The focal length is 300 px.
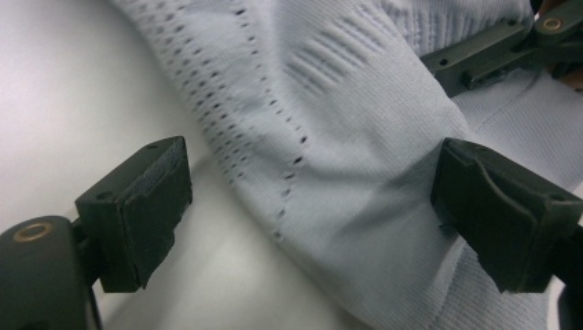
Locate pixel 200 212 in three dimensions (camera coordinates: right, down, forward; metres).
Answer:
(-0.031, 0.016, 0.100)

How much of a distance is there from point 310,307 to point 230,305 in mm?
26

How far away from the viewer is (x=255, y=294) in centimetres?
9.5

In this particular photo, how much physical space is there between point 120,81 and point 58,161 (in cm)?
3.5

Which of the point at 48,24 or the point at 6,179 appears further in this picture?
the point at 48,24

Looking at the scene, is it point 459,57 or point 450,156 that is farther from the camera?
point 459,57

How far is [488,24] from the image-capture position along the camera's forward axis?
10.5 centimetres

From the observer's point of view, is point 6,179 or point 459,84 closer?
point 6,179

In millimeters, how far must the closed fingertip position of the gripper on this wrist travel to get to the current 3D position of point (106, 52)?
83

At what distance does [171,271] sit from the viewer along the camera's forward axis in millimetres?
90

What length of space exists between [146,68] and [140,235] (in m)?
0.076

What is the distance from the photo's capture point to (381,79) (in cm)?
8.9

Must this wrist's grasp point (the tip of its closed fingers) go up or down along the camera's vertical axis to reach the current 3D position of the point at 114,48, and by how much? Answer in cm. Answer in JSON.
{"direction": "up", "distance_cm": 4.0}

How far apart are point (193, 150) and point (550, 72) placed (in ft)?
0.546

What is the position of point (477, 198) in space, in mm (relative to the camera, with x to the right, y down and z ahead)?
(46, 8, 73)

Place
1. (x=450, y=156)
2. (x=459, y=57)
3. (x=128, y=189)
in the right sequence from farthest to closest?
(x=459, y=57) → (x=450, y=156) → (x=128, y=189)

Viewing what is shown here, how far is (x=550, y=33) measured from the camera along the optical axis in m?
0.099

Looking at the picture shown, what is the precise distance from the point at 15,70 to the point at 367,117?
11.5 centimetres

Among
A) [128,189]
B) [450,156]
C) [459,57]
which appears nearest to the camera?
[128,189]

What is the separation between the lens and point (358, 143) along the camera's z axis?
95 mm

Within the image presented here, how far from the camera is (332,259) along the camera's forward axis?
8.9 centimetres

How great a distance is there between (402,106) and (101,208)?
0.080 m

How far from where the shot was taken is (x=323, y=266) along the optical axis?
89mm

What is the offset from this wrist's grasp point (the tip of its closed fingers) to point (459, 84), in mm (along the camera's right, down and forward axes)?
(61, -27, 9)

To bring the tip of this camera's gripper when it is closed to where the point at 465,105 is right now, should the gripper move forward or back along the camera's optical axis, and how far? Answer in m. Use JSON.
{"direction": "forward", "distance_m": 0.020}

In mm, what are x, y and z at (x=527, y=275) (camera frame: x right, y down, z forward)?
(49, 23, 62)

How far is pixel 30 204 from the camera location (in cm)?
8.5
